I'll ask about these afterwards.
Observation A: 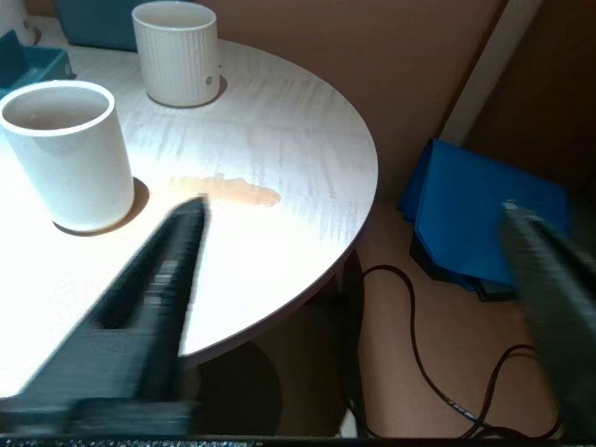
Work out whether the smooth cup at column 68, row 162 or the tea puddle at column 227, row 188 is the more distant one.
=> I think the tea puddle.
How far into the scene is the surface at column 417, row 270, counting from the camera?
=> The camera is 744 mm from the surface at column 417, row 270.
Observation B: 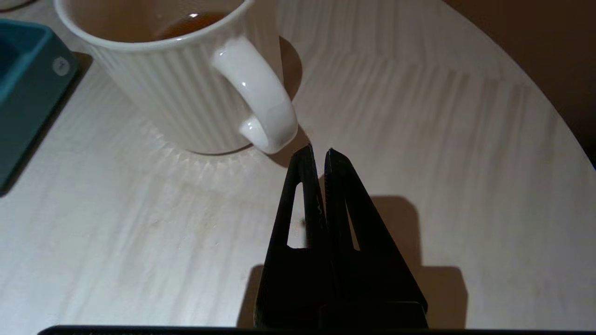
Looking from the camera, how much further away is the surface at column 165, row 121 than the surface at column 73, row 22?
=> Around 41 mm, I think.
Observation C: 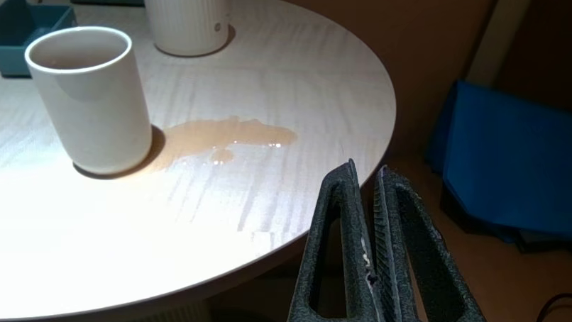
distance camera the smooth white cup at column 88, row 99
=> Estimated at 341 mm.
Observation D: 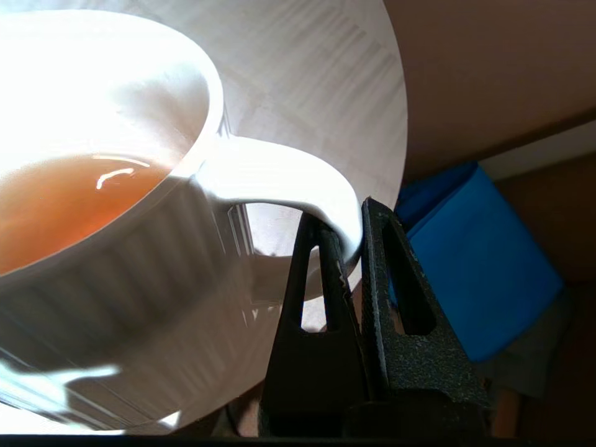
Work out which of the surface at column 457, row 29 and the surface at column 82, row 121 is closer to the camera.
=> The surface at column 82, row 121, I think.
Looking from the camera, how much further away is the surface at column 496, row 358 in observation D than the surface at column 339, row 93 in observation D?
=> Approximately 347 mm.
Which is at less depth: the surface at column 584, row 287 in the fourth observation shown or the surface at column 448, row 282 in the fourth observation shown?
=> The surface at column 448, row 282 in the fourth observation shown, by the look of it.
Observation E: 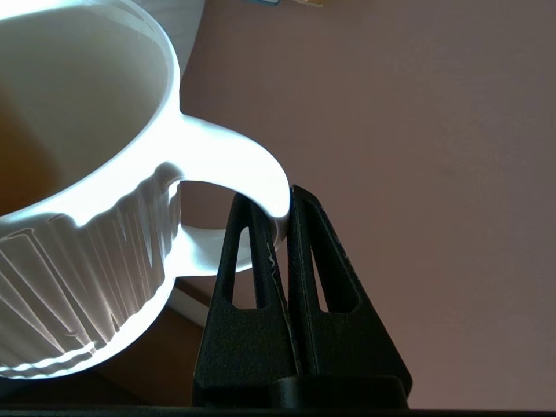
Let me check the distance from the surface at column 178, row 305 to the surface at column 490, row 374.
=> Best guess: 519 mm.
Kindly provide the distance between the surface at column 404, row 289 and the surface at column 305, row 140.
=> Just about 259 mm.
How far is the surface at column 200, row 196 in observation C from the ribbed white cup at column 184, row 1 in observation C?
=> They're about 254 mm apart.
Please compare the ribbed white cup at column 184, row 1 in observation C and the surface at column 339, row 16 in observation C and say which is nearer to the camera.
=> The ribbed white cup at column 184, row 1 in observation C, by the look of it.
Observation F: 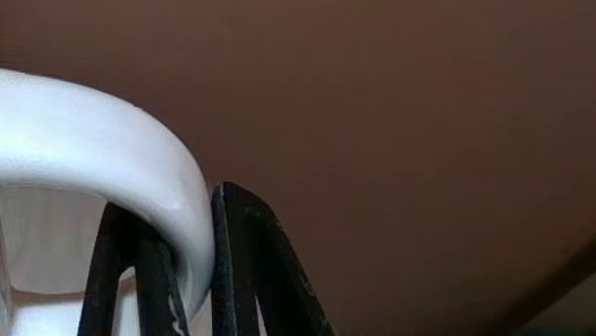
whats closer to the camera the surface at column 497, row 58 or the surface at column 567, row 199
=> The surface at column 497, row 58 is nearer.
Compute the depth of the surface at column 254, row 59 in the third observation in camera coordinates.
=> Around 564 mm.
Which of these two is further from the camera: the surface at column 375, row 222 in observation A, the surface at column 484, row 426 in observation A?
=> The farther one is the surface at column 375, row 222 in observation A.
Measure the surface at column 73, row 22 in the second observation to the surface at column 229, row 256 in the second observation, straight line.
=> I'd say 126 mm.
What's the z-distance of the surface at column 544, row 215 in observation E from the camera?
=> Close to 454 mm.
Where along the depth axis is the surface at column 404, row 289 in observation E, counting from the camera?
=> 555 mm.
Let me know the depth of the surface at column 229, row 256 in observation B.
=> The depth is 166 mm.
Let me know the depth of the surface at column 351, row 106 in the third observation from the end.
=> Somewhere near 360 mm.
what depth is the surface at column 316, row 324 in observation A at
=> Estimated at 1077 mm.
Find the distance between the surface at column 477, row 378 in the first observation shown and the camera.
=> About 591 mm from the camera.
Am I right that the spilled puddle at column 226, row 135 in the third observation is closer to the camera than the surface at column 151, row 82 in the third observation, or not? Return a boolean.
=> true
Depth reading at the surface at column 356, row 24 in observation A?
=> The camera is 676 mm from the surface at column 356, row 24 in observation A.
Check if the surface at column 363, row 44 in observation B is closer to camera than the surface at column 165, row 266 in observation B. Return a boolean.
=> false
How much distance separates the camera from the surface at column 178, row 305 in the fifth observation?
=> I'd estimate 695 mm.
